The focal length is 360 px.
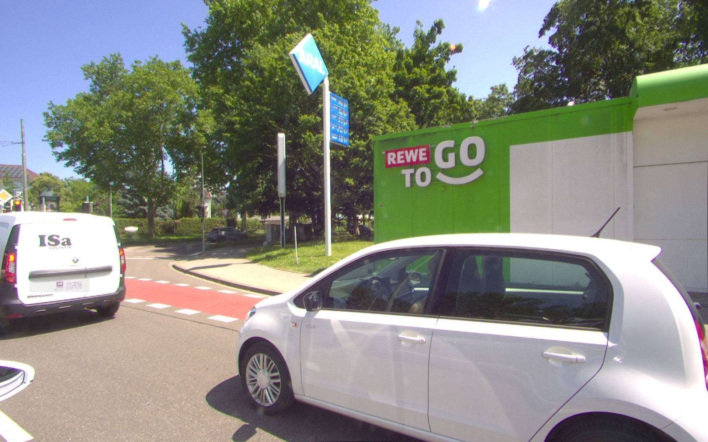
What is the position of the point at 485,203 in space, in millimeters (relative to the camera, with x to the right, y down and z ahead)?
(3148, -556, 8667)

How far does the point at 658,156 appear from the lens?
7.10 meters

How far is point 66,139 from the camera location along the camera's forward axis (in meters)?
35.0

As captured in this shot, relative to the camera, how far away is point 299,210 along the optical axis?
29923 millimetres

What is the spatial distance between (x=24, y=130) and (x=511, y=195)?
41.2 meters

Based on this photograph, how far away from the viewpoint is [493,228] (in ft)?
28.2

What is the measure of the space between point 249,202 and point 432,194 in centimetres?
1509

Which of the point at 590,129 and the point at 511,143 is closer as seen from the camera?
the point at 590,129

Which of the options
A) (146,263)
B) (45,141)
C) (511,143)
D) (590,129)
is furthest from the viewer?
(45,141)

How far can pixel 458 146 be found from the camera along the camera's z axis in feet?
29.5

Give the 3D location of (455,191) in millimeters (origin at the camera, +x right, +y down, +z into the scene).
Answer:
(2544, -879, 9064)

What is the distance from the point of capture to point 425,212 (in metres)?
9.51

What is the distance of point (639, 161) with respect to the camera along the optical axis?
23.8ft

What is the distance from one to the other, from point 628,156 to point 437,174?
3938 mm

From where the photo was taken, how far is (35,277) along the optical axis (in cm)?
526

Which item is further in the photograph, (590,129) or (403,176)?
(403,176)

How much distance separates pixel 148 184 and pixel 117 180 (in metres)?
5.81

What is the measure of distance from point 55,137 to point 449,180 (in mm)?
39559

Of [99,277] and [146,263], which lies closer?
[99,277]

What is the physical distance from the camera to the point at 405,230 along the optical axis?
985cm

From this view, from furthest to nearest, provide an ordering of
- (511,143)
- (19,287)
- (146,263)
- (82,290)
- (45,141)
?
(45,141) > (146,263) > (511,143) > (82,290) > (19,287)

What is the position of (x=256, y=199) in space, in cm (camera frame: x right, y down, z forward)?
(-595, -163, 2211)

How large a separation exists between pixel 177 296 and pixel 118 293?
81.3 inches
